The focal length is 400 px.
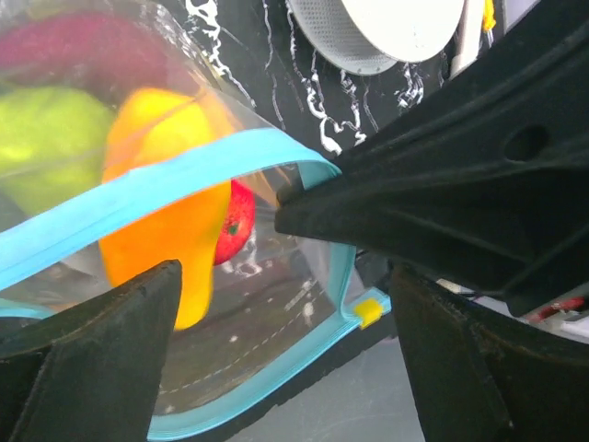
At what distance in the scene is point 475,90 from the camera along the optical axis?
10.0cm

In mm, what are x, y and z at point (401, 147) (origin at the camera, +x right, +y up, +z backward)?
(29, 20, -110)

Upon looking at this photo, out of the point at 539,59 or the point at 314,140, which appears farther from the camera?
the point at 314,140

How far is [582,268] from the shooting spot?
10.3 cm

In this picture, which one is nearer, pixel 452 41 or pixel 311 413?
pixel 311 413

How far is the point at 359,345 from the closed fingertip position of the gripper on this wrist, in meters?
0.368

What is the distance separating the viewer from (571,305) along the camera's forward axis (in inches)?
4.51

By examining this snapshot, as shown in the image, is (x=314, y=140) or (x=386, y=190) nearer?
(x=386, y=190)

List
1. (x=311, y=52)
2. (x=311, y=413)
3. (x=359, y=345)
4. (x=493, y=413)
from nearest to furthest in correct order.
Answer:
(x=493, y=413) → (x=311, y=52) → (x=311, y=413) → (x=359, y=345)

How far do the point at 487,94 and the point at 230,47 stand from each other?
307 mm

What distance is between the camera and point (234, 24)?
0.357 meters

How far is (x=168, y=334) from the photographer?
5.37 inches

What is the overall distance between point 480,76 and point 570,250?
2.05 inches

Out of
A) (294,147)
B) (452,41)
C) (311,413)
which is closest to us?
(294,147)

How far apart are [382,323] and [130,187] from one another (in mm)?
450

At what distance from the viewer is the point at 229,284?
14.89 inches

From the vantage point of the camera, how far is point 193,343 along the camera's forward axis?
36.5 cm

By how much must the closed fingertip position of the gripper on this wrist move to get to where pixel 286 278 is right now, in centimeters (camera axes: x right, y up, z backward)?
(-0.4, -4.1, -26.7)

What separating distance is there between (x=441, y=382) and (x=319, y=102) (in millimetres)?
358

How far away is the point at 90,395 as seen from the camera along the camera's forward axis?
82 mm

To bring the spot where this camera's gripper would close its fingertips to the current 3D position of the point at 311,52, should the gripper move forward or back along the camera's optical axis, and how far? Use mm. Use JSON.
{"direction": "forward", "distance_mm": 258}

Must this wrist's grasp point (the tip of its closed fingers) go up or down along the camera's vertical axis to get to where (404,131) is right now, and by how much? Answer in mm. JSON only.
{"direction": "up", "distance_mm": 44}

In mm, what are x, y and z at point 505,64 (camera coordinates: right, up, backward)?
(50, 37, -95)

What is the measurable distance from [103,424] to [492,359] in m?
0.084

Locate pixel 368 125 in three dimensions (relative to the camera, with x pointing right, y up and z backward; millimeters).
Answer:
(85, 110, -462)

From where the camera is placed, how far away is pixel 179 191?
10.2 cm

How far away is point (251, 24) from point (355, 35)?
101mm
